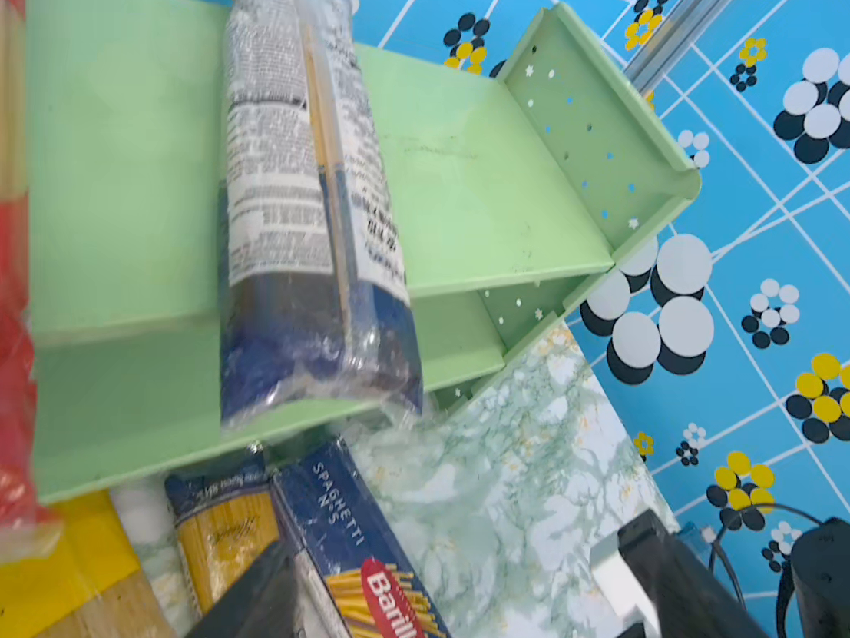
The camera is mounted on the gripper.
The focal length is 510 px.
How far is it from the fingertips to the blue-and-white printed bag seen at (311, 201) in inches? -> 6.0
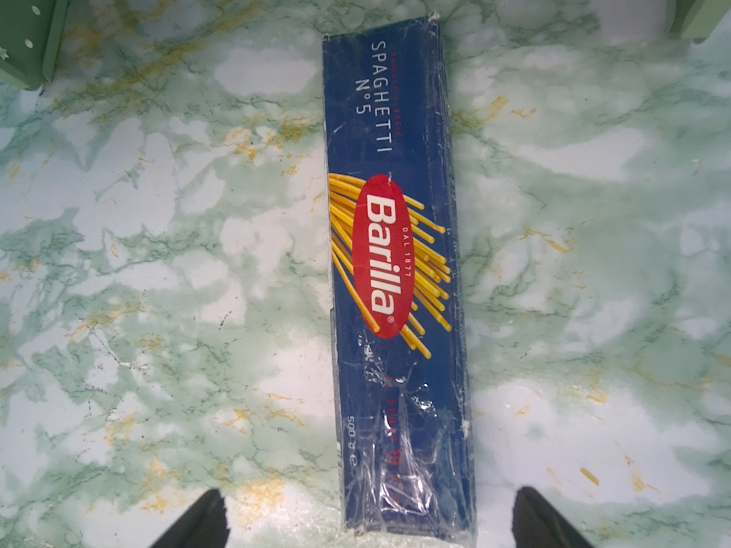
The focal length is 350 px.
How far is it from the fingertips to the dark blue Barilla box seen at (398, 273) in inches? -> 4.4
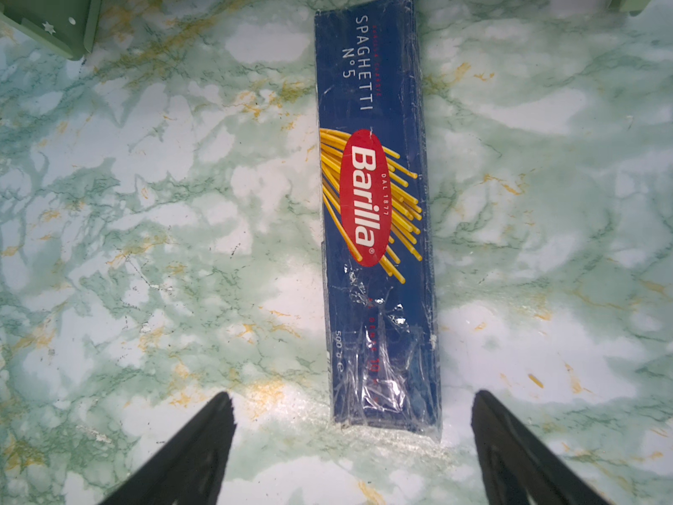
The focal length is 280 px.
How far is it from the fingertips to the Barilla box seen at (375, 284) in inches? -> 3.2
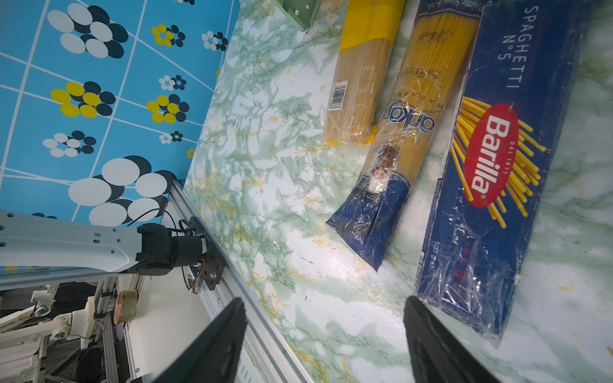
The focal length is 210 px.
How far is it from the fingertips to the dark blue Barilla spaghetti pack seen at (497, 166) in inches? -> 6.9
